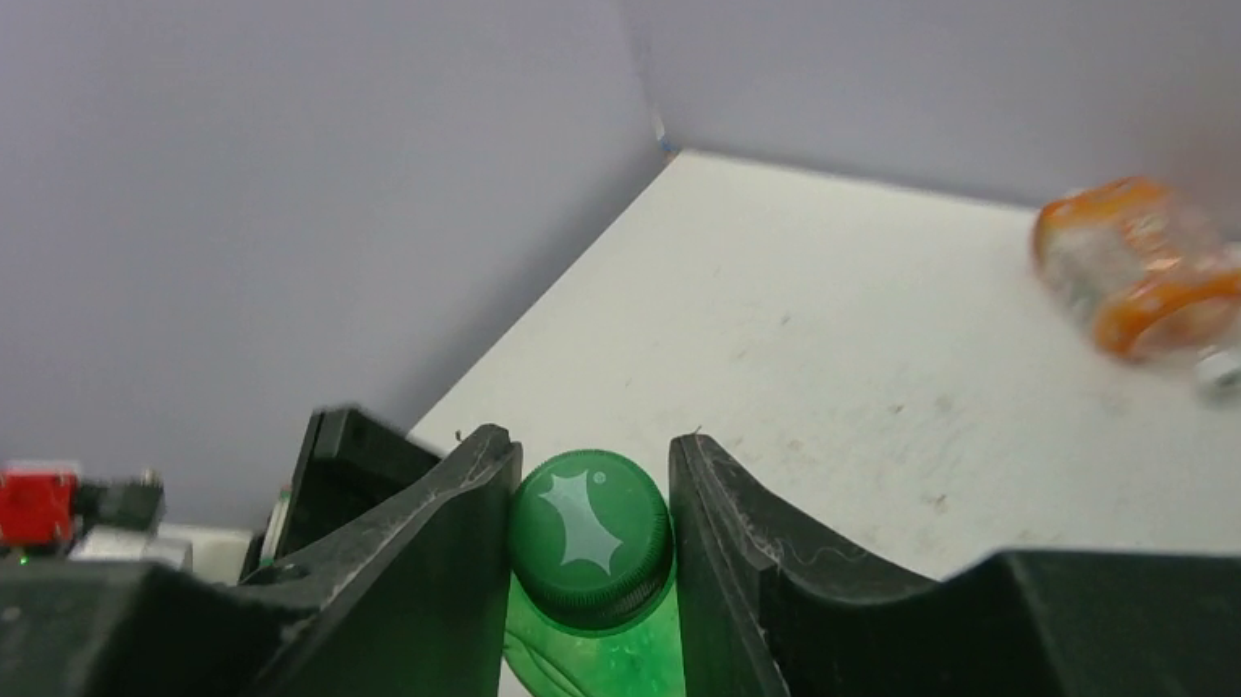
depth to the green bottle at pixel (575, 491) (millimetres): 122
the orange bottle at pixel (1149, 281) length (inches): 7.5
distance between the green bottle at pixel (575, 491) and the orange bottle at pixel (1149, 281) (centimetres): 59.4
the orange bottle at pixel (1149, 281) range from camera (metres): 0.533
